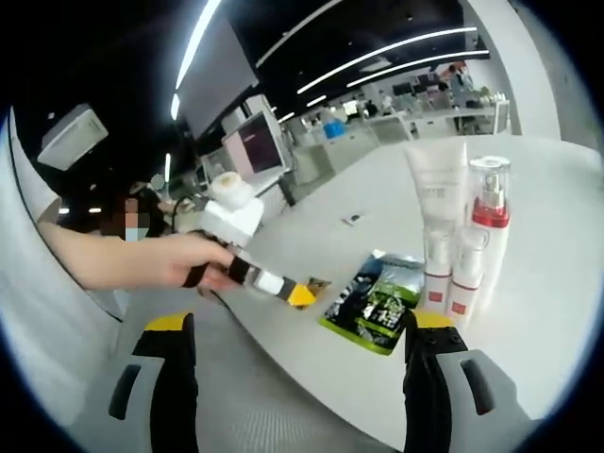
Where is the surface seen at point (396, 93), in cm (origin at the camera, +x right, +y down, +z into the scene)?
(219.5, -299.6, 334.7)

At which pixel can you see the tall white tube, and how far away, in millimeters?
(440,193), 141 millimeters

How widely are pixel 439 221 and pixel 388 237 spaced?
0.21 metres

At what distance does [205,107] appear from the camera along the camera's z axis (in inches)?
26.30

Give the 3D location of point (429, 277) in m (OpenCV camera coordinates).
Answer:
(0.118, 0.045, 0.148)

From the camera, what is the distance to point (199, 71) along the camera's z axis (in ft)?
1.86

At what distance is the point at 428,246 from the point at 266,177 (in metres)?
0.63

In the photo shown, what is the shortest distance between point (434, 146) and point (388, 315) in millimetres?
195

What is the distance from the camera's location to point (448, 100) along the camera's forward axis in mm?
2486

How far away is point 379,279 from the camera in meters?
0.27

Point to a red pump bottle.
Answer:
[491, 222]

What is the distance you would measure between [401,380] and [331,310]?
0.15 m

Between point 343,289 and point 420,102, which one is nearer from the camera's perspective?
point 343,289

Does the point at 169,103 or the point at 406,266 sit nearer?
the point at 406,266

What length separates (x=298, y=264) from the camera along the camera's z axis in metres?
0.41

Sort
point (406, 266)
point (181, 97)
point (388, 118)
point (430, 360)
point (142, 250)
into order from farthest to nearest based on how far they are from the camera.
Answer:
point (388, 118) > point (181, 97) > point (406, 266) > point (142, 250) > point (430, 360)

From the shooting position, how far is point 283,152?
27.09 inches

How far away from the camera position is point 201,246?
0.640 feet

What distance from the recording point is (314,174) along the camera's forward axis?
3560 millimetres

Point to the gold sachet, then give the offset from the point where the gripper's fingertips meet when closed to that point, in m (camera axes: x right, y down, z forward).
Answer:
[317,283], offset (0.020, 0.039, 0.199)
